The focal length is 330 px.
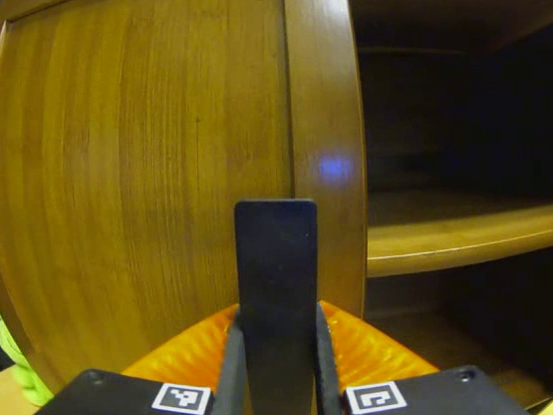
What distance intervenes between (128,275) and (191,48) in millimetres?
153

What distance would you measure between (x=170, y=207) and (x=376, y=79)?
0.45 metres

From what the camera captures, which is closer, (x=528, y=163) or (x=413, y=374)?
(x=413, y=374)

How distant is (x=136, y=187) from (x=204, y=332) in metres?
0.09

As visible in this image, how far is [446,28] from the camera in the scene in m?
0.30

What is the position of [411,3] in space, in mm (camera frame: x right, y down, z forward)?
(137, -222, 233)

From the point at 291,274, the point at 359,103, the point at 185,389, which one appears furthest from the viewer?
the point at 359,103

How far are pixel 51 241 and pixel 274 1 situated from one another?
218mm

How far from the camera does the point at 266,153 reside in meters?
0.16

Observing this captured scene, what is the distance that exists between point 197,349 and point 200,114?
0.12 metres

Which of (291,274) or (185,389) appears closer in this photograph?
(185,389)

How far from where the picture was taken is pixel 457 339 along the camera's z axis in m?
0.43

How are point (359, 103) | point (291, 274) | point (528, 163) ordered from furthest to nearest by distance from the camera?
point (528, 163), point (359, 103), point (291, 274)

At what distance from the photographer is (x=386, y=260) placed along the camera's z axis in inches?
6.37

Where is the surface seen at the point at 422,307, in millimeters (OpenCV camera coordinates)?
(285, 236, 560)

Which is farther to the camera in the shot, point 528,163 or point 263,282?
point 528,163

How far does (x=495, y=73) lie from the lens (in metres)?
0.36

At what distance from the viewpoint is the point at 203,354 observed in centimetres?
10.9

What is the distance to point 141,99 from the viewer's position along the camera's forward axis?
0.15m

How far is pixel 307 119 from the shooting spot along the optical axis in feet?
0.49

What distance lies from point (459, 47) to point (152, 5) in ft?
1.51

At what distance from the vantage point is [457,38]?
0.34 meters

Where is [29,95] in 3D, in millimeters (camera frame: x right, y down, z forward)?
(-167, -76, 153)
